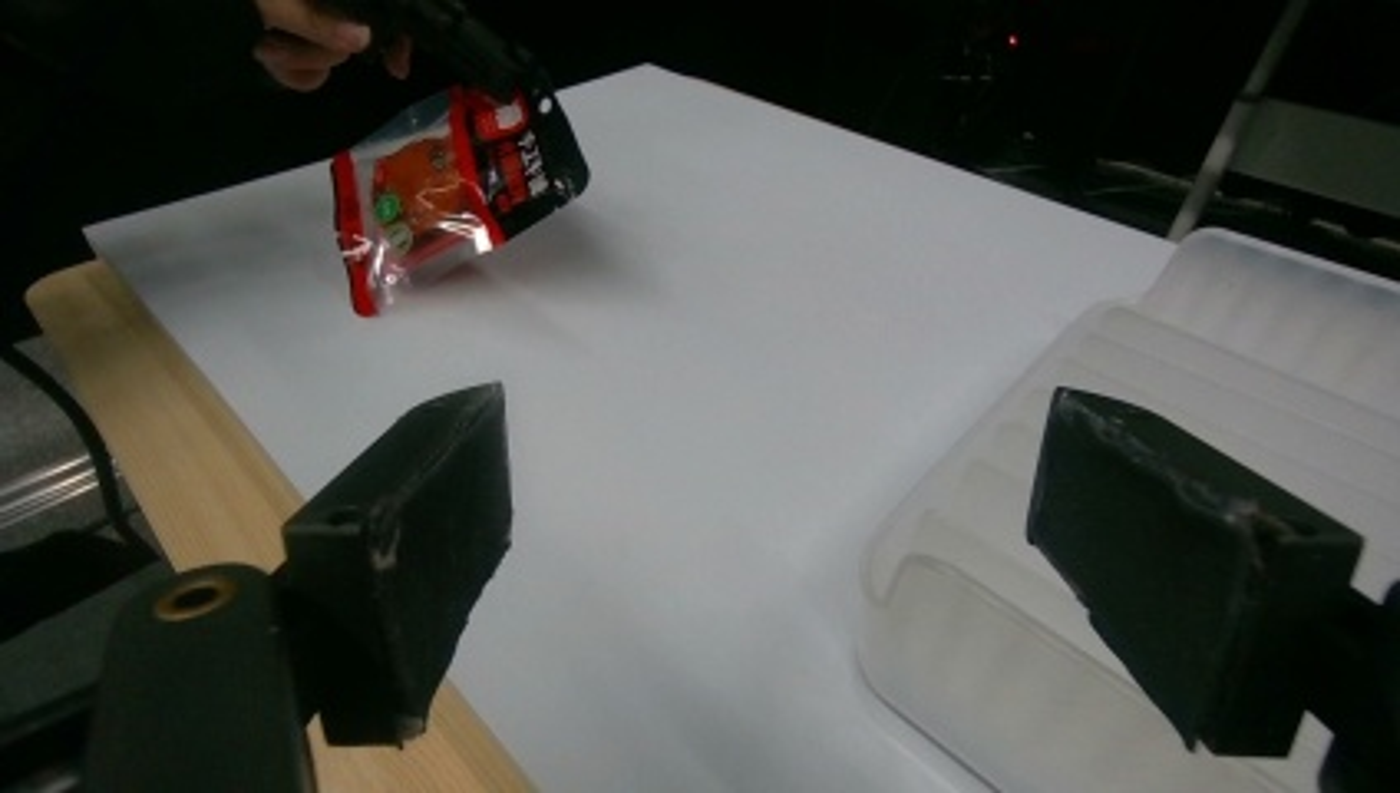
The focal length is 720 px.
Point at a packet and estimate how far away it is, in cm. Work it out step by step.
Location: (447, 183)
Edge pixels: (338, 243), (562, 116)
Size in the image = √((562 - 338)² + (243 - 116)²) = 257 px
Actual size ≈ 15.1 cm
Depth = focal length · actual size / size in the image = 720 · 15.1 / 257 = 42.3 cm
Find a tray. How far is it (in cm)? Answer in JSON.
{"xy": [1253, 332], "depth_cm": 30.0}
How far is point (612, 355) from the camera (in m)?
0.38
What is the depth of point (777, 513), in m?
0.30
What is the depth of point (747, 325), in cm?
39.9
